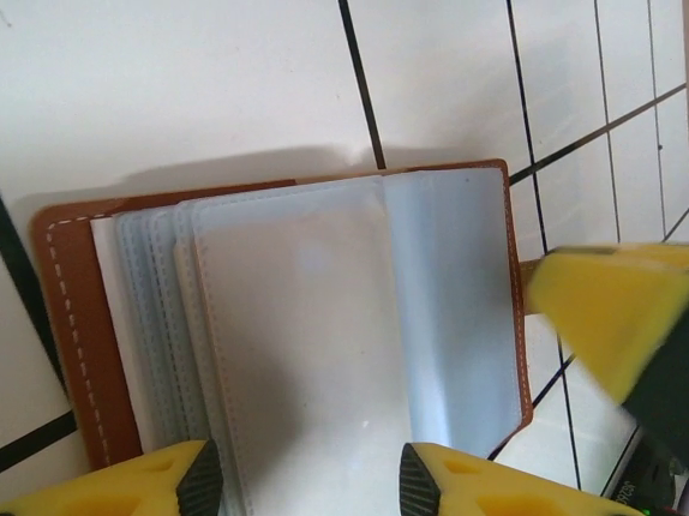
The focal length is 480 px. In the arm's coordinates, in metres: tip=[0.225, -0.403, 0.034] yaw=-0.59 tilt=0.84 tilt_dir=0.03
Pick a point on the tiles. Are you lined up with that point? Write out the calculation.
Tiles: pixel (161, 95)
Spot straight below the gripper: (276, 450)
Error right in the image ≈ -0.020 m
Error up in the image ≈ 0.073 m
Image right, in the arm's axes = (cos(yaw), sin(yaw)) = (cos(-0.59), sin(-0.59)) = (0.831, -0.556)
Image up, in the arm's axes = (-sin(yaw), cos(yaw)) = (0.556, 0.831)
Move = error right × image right + error up × image up = -0.020 × (0.831, -0.556) + 0.073 × (0.556, 0.831) = (0.024, 0.072) m
Target = tip + move = (0.225, -0.403) + (0.024, 0.072) = (0.249, -0.331) m
Distance to move = √(0.024² + 0.072²) = 0.076 m
Lined up (within 0.02 m)? 0.076 ≥ 0.02, so no
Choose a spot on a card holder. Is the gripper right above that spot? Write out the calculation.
Card holder: pixel (305, 337)
Spot straight below the gripper: (276, 450)
Error right in the image ≈ 0.007 m
Error up in the image ≈ 0.023 m
Image right, in the arm's axes = (cos(yaw), sin(yaw)) = (cos(-0.59), sin(-0.59)) = (0.831, -0.556)
Image up, in the arm's axes = (-sin(yaw), cos(yaw)) = (0.556, 0.831)
Move = error right × image right + error up × image up = 0.007 × (0.831, -0.556) + 0.023 × (0.556, 0.831) = (0.019, 0.015) m
Target = tip + move = (0.225, -0.403) + (0.019, 0.015) = (0.244, -0.388) m
Distance to move = √(0.019² + 0.015²) = 0.024 m
Lined up (within 0.02 m)? 0.024 ≥ 0.02, so no
